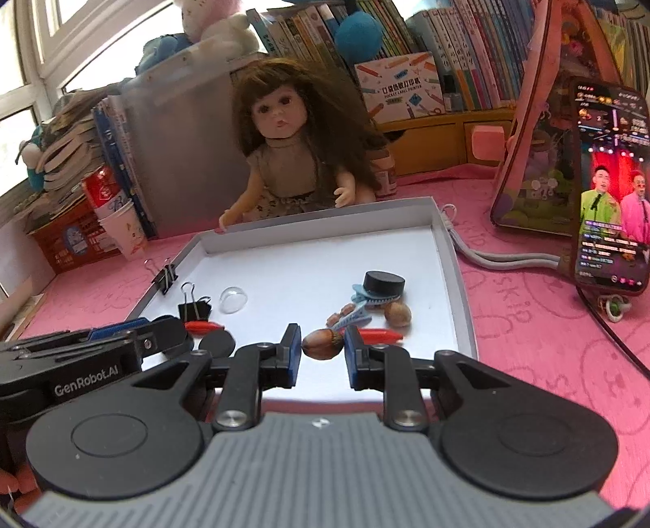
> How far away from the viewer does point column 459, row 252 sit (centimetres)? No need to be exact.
Point column 459, row 252 sits about 27 cm away.
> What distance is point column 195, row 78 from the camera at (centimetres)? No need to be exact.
Depth: 40 cm.
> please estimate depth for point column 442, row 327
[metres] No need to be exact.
About 0.21 m from the camera.
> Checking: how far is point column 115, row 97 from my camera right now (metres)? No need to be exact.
0.40 m from the camera.
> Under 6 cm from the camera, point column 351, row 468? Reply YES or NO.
YES
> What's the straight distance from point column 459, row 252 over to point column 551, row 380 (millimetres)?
153 mm or so.
